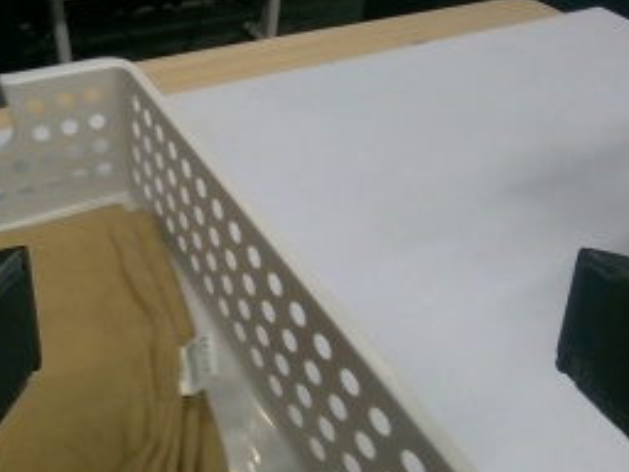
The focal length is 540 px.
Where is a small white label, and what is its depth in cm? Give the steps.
Location: (197, 355)
Edge pixels: (199, 335), (199, 392)
Apparent span = 392 - 335 = 57 px
Actual span ~ 2.4 cm
Depth = focal length * actual span / apparent span = 540 * 2.4 / 57 = 22.7 cm
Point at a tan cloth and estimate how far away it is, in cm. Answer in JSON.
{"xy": [104, 456], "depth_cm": 19.3}
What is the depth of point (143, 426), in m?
0.198
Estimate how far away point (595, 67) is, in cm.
51.4
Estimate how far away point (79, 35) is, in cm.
189.2
